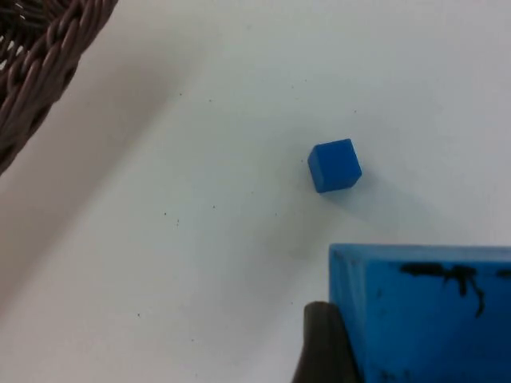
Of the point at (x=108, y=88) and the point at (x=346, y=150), the point at (x=108, y=88) is lower.
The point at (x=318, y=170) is 2 centimeters above the table.
